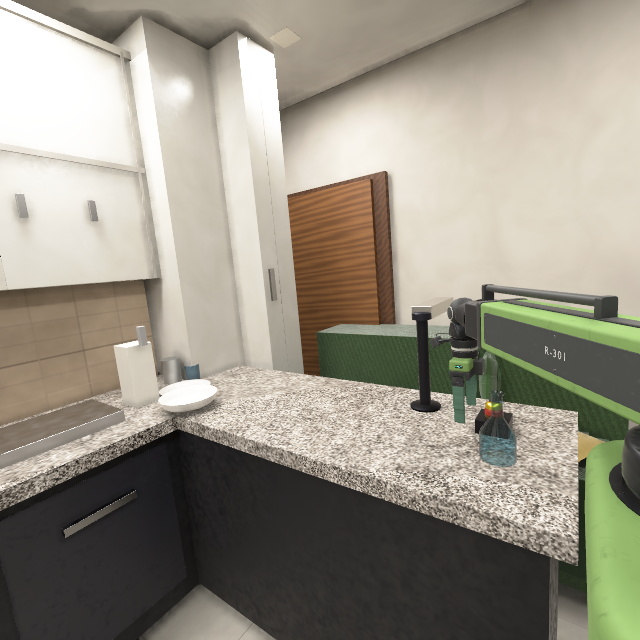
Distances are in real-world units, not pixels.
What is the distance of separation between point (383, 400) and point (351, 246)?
5.073 ft

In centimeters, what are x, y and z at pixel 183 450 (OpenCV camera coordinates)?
(-62.7, 59.9, 162.8)

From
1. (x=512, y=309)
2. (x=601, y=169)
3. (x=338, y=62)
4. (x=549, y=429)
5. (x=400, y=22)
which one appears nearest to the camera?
(x=512, y=309)

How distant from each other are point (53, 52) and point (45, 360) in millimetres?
1437

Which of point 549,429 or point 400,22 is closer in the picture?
point 549,429

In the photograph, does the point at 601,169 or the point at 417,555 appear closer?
the point at 417,555

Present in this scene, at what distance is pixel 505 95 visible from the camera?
211.5 centimetres

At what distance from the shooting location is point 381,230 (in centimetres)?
265.1

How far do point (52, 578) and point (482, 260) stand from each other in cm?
263.8

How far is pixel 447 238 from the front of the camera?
8.021ft

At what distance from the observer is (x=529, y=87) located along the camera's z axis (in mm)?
2042

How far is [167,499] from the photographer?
1603mm

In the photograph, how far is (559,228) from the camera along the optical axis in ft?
6.799

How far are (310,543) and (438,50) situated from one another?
283.6cm

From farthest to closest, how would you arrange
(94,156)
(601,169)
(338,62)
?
(338,62), (601,169), (94,156)

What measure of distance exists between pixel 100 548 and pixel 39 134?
1.775 m

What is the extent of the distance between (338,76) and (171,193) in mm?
1602

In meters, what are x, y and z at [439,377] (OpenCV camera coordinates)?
(0.735, 0.354, 2.180)

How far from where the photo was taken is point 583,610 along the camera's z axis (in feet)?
4.944

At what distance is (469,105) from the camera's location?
2.232m

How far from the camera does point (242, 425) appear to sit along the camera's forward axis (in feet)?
4.614

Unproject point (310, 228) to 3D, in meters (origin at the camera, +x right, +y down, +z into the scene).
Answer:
(-0.080, -0.767, 2.972)

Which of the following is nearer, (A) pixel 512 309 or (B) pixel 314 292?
(A) pixel 512 309
